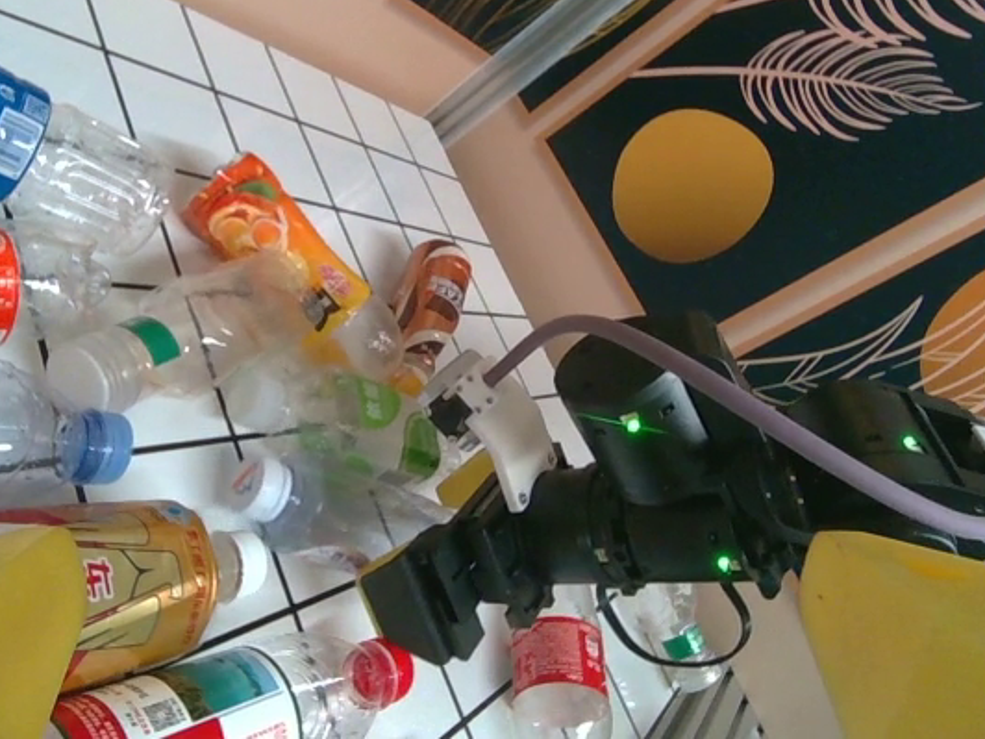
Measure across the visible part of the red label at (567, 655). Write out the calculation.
Physical span: about 5.8 cm
Edges: (513, 655), (602, 655)
Span in the image = 602 - 513 = 89 px
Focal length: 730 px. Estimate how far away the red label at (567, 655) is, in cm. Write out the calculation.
Distance from the camera = focal length * physical span / span in the image = 730 * 5.8 / 89 = 47.6 cm
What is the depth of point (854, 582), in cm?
8.3
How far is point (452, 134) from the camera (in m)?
0.989
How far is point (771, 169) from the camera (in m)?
0.791
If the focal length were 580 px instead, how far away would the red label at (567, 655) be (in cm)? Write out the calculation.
Distance from the camera = focal length * physical span / span in the image = 580 * 5.8 / 89 = 37.8 cm
